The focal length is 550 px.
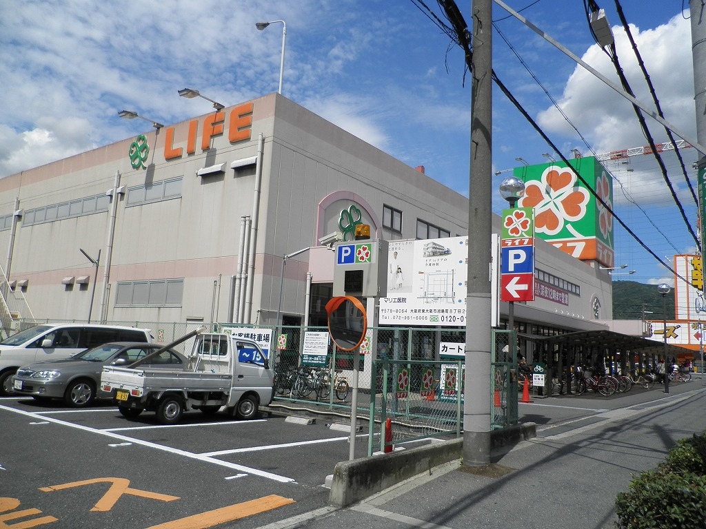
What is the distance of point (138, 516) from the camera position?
5.39 m

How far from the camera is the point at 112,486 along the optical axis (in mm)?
6293

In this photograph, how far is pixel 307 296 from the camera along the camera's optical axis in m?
20.9

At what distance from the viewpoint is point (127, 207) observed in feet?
83.3

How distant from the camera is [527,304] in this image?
28.0 metres

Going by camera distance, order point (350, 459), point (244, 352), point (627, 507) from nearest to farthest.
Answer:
point (627, 507) < point (350, 459) < point (244, 352)

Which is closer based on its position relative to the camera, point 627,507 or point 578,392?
point 627,507

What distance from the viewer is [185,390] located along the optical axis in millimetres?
11078

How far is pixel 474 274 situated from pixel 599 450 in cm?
436

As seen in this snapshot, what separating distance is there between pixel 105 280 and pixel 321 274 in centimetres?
1095

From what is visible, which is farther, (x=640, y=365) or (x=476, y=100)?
(x=640, y=365)

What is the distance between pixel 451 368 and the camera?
11266 mm

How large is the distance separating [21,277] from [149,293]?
1268 cm

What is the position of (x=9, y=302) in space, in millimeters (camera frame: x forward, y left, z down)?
(30609, 19002, 2082)

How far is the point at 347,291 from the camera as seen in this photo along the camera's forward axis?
7.43 meters

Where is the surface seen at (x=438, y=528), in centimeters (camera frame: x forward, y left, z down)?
(536, -83, 256)

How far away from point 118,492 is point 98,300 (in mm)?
21276

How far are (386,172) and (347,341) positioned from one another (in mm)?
19284

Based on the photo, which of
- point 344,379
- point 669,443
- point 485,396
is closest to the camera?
point 485,396

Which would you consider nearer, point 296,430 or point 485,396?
point 485,396

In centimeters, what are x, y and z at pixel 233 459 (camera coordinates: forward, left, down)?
(805, 174, 284)

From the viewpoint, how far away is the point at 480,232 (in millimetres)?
8336

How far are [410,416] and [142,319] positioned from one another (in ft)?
53.7
